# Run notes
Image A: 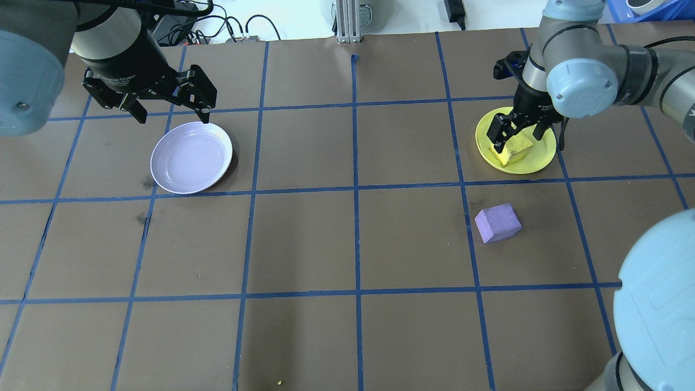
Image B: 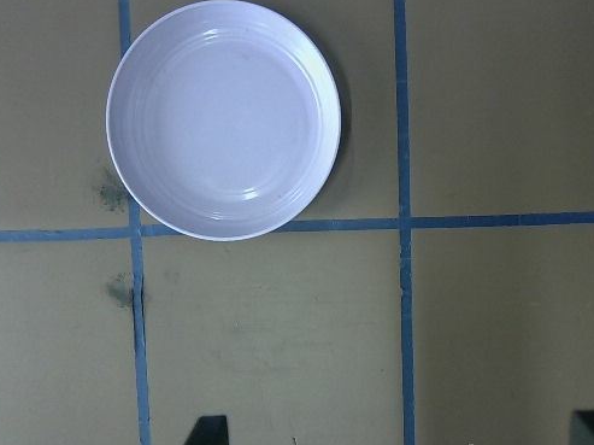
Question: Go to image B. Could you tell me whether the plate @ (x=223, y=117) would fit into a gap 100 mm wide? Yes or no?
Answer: No.

